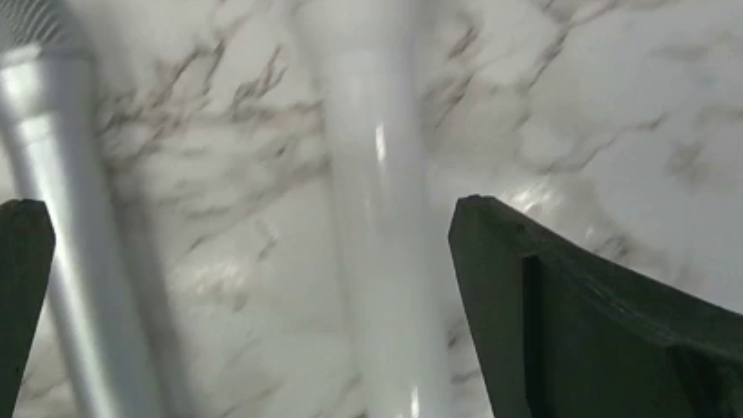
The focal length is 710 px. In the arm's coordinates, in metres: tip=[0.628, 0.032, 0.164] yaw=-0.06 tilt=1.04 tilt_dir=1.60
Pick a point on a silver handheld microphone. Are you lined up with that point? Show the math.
Silver handheld microphone: pixel (31, 55)
Where the gripper would land, going straight down: (318, 226)
Offset right in the image ~ -0.102 m
Offset up in the image ~ 0.063 m
Image right, in the arm's axes = (cos(yaw), sin(yaw)) = (cos(-0.06), sin(-0.06)) = (0.998, -0.060)
Image up, in the arm's axes = (-sin(yaw), cos(yaw)) = (0.060, 0.998)
Move = offset right * image right + offset up * image up = -0.102 * (0.998, -0.060) + 0.063 * (0.060, 0.998) = (-0.098, 0.069) m
Goal = tip + move = (0.628, 0.032) + (-0.098, 0.069) = (0.530, 0.101) m
Distance to move = sqrt((-0.098)**2 + 0.069**2) = 0.120 m
Lined up (within 0.02 m)? 0.120 >= 0.02, so no
